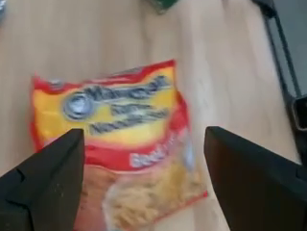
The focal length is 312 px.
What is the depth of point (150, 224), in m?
0.236
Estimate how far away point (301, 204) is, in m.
0.059
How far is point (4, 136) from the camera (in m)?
0.207
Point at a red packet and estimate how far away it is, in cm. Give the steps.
Pixel: (116, 133)
Opposite edges: (98, 79), (136, 230)
Size in the image = √((136 − 98)² + (230 − 79)²) = 156 px
Actual size ≈ 10.5 cm
Depth = focal length × actual size / size in the image = 312 × 10.5 / 156 = 21.0 cm
